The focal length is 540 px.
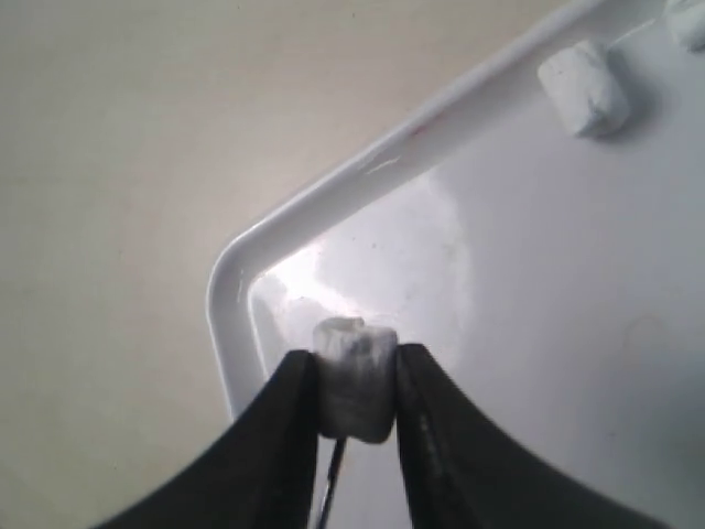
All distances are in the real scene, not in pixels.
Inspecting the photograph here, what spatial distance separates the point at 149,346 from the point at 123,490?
0.241 feet

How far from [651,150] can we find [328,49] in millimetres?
138

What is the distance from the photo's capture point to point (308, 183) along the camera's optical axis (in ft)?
0.76

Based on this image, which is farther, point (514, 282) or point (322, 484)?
point (322, 484)

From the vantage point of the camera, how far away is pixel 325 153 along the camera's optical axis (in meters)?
0.23

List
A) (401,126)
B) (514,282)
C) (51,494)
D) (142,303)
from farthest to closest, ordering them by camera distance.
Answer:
1. (51,494)
2. (142,303)
3. (401,126)
4. (514,282)

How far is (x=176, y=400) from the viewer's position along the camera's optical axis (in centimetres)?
26.6

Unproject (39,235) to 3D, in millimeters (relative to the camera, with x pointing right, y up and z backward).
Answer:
(-205, 5, -360)

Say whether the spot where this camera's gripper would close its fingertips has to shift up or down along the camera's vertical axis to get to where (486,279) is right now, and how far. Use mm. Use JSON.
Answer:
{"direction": "up", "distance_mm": 21}

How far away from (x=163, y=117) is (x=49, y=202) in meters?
0.12

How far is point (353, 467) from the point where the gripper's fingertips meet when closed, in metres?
0.10

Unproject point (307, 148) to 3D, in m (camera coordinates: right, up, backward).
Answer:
(-0.019, 0.042, -0.240)

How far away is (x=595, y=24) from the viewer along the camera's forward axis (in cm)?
17.3

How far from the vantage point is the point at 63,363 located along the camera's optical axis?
1.064 feet

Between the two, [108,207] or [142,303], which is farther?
[108,207]

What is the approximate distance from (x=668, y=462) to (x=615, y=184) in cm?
8.0

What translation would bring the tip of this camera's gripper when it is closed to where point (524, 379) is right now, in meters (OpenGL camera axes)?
(0.054, -0.010, -0.054)

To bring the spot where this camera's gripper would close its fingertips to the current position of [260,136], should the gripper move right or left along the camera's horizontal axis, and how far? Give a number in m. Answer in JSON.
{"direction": "left", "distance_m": 0.044}

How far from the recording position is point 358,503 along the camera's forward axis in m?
0.20

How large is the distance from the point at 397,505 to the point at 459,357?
0.190 ft

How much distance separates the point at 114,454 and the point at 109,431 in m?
0.01

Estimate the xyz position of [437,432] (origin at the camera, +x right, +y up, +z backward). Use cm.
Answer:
(1.3, -2.8, -8.1)

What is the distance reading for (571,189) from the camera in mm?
174

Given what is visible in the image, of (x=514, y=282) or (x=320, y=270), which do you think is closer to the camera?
(x=514, y=282)

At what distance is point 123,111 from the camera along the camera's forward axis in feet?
1.06

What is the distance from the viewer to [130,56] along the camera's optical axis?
0.33 meters

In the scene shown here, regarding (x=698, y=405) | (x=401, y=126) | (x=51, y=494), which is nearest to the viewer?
(x=698, y=405)
